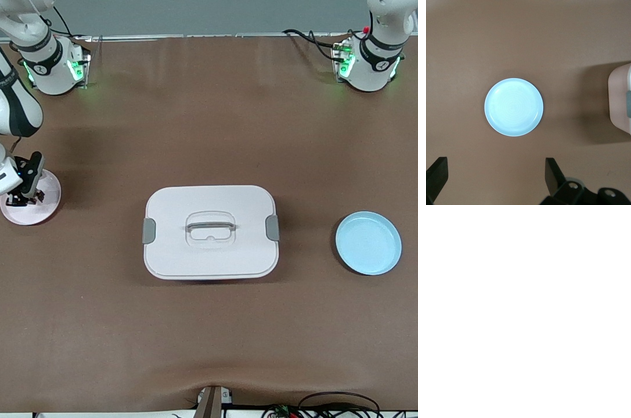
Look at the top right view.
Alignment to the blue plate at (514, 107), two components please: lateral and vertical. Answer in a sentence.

Move 0.034 metres to the right and 0.021 metres up to align with the blue plate at (514, 107).

